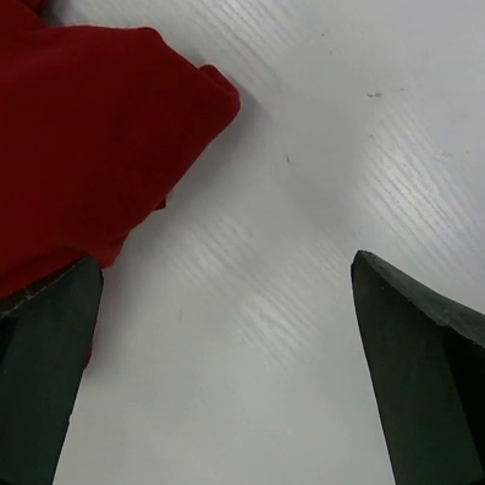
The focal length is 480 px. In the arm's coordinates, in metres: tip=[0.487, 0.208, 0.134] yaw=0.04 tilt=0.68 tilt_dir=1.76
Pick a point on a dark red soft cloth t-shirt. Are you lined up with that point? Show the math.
Dark red soft cloth t-shirt: pixel (16, 142)
Spot straight below the gripper: (257, 198)
Error right in the image ≈ -0.093 m
Error up in the image ≈ 0.034 m
Image right, in the arm's axes = (cos(yaw), sin(yaw)) = (cos(0.04), sin(0.04)) = (0.999, 0.040)
Image up, in the arm's axes = (-sin(yaw), cos(yaw)) = (-0.040, 0.999)
Move = error right * image right + error up * image up = -0.093 * (0.999, 0.040) + 0.034 * (-0.040, 0.999) = (-0.094, 0.030) m
Target = tip + move = (0.487, 0.208) + (-0.094, 0.030) = (0.393, 0.238) m
Distance to move = sqrt((-0.094)^2 + 0.030^2) = 0.099 m
Lined up (within 0.02 m)? 0.099 >= 0.02, so no
